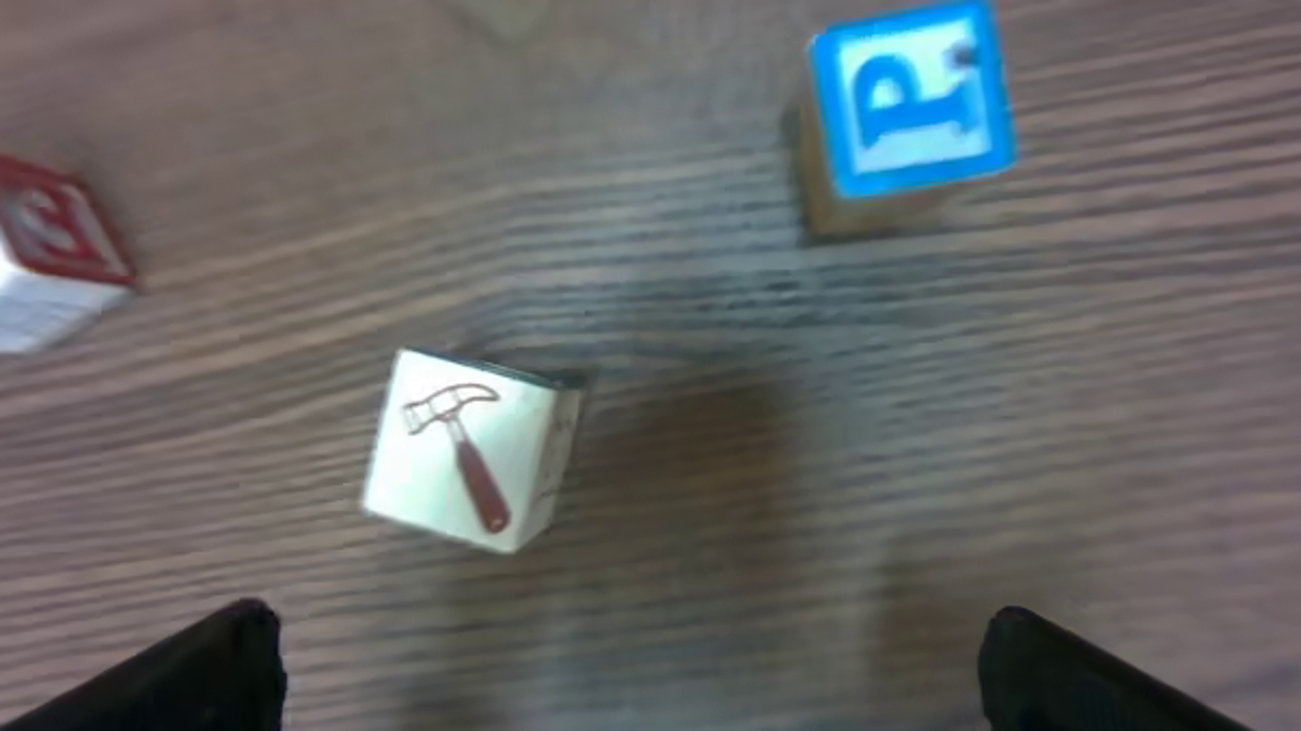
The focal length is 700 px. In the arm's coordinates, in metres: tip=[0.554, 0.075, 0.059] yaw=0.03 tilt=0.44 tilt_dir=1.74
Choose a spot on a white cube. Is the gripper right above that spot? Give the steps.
White cube: pixel (477, 419)
Where the gripper would land: (664, 548)
Error right in the picture ~ -0.031 m
Error up in the picture ~ 0.029 m
Picture right, in the arm's axes = (cos(yaw), sin(yaw)) = (cos(0.03), sin(0.03)) = (1.000, 0.030)
Picture up, in the arm's axes = (-sin(yaw), cos(yaw)) = (-0.030, 1.000)
Move = error right * picture right + error up * picture up = -0.031 * (1.000, 0.030) + 0.029 * (-0.030, 1.000) = (-0.032, 0.028) m
New position = tip + move = (0.554, 0.075) + (-0.032, 0.028) = (0.522, 0.103) m
Distance to move = sqrt((-0.032)**2 + 0.028**2) = 0.043 m
Lined up (within 0.02 m)? 0.043 >= 0.02, so no
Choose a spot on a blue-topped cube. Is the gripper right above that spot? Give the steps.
Blue-topped cube: pixel (909, 132)
Where the gripper would land: (664, 548)
Error right in the picture ~ 0.041 m
Error up in the picture ~ 0.078 m
Picture right, in the arm's axes = (cos(yaw), sin(yaw)) = (cos(0.03), sin(0.03)) = (1.000, 0.030)
Picture up, in the arm's axes = (-sin(yaw), cos(yaw)) = (-0.030, 1.000)
Move = error right * picture right + error up * picture up = 0.041 * (1.000, 0.030) + 0.078 * (-0.030, 1.000) = (0.039, 0.079) m
New position = tip + move = (0.554, 0.075) + (0.039, 0.079) = (0.593, 0.154) m
Distance to move = sqrt(0.039**2 + 0.079**2) = 0.088 m
Lined up (within 0.02 m)? 0.088 >= 0.02, so no
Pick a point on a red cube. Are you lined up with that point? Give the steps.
Red cube: pixel (46, 268)
Where the gripper would land: (664, 548)
Error right in the picture ~ -0.123 m
Error up in the picture ~ 0.059 m
Picture right, in the arm's axes = (cos(yaw), sin(yaw)) = (cos(0.03), sin(0.03)) = (1.000, 0.030)
Picture up, in the arm's axes = (-sin(yaw), cos(yaw)) = (-0.030, 1.000)
Move = error right * picture right + error up * picture up = -0.123 * (1.000, 0.030) + 0.059 * (-0.030, 1.000) = (-0.125, 0.055) m
New position = tip + move = (0.554, 0.075) + (-0.125, 0.055) = (0.429, 0.130) m
Distance to move = sqrt((-0.125)**2 + 0.055**2) = 0.137 m
Lined up (within 0.02 m)? 0.137 >= 0.02, so no
